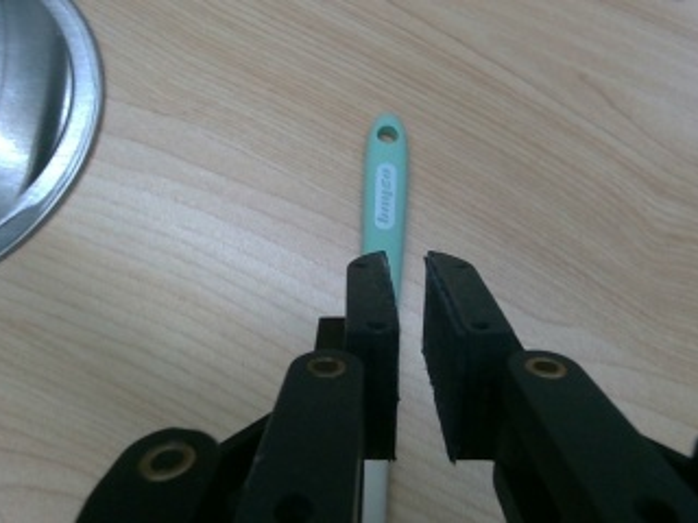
How far into the scene is the green handle seen at (384, 197), counting from the camera?
A: 6.5 in B: 30.2 in C: 3.0 in D: 14.0 in
=> A
How far into the scene is the spot at pixel (59, 447), counting from the camera?
A: 4.0 in B: 5.8 in
=> B
How far into the scene is the spot at pixel (134, 227), counting from the camera?
A: 10.9 in B: 6.6 in C: 2.4 in D: 3.9 in
=> B
How far into the scene is the spot at pixel (158, 57), counting from the camera?
A: 1.2 in B: 4.0 in C: 2.2 in D: 7.2 in
=> D
How far into the scene is the spot at pixel (227, 325), counting from the camera?
A: 6.2 in B: 9.0 in
=> A
